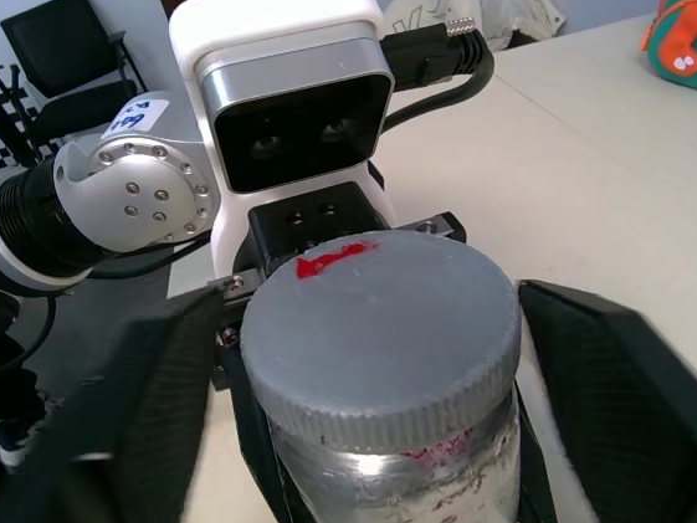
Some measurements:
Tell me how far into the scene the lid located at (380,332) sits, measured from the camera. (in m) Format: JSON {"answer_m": 0.082}
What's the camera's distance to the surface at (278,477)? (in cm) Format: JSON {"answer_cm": 10.8}
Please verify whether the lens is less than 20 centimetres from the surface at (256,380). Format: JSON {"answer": true}
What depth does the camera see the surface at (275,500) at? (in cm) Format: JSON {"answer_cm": 10.8}
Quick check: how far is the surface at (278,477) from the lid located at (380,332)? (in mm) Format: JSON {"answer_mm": 49}
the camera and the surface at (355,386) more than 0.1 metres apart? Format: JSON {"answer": false}
